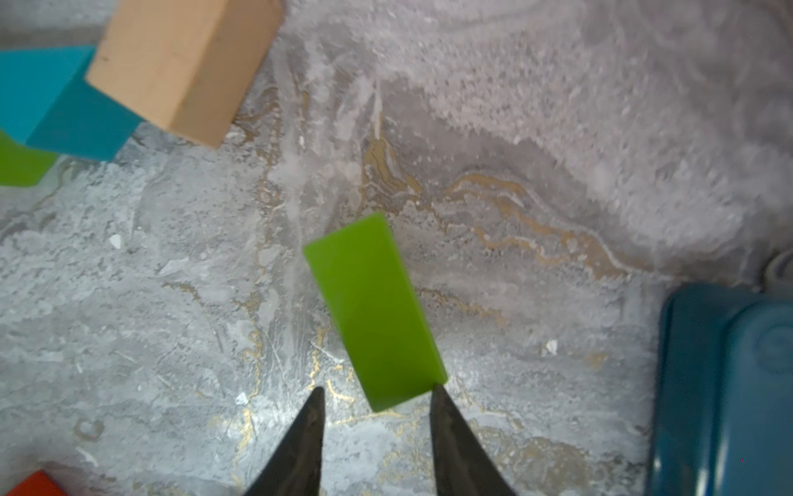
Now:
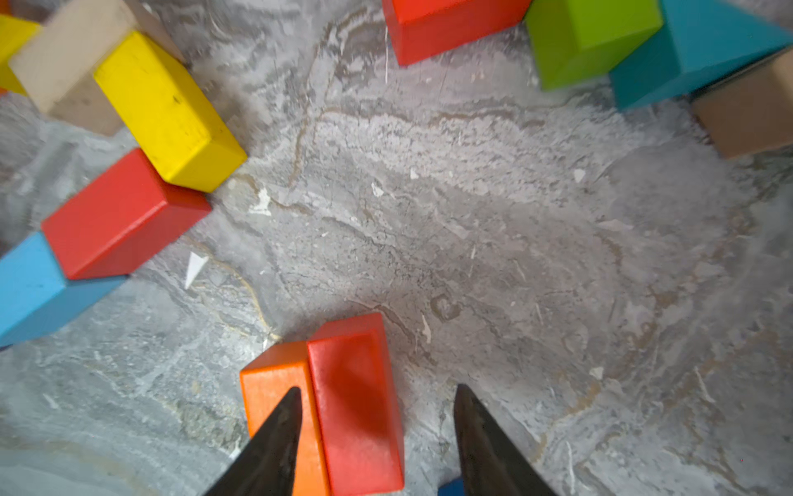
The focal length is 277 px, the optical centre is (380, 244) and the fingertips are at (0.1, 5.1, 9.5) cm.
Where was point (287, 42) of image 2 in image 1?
out of view
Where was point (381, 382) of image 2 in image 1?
out of view
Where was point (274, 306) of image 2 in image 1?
out of view
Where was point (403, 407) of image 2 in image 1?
out of view
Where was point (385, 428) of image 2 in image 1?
out of view
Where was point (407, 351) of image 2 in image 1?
[85, 484]
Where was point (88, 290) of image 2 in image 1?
out of view
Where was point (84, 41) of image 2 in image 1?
out of view
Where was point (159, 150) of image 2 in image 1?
out of view
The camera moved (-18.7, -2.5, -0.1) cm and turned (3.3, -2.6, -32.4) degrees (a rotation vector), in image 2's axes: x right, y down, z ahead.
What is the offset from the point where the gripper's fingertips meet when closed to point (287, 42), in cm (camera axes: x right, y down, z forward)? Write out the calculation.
Match in image 1: out of view, so can't triangulate
Estimated depth ≈ 14.1 cm
Right of the camera ≈ -4.7 cm
Down from the camera ≈ -9.6 cm
From the fingertips = (right, down, depth) - fingertips = (-4.7, -9.6, 14.1) - (0.1, 5.1, 9.5) = (-4.8, -14.7, 4.6) cm
Between the fingers? no
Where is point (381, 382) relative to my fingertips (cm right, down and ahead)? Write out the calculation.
Match in image 1: out of view, so can't triangulate
Estimated depth ≈ 10.7 cm
Right of the camera ≈ 0.0 cm
Down from the camera ≈ 5.0 cm
From the fingertips = (right, down, depth) - fingertips = (0.0, 5.0, 10.7) - (0.1, 5.1, 9.5) = (-0.1, -0.1, 1.2) cm
Between the fingers? maybe
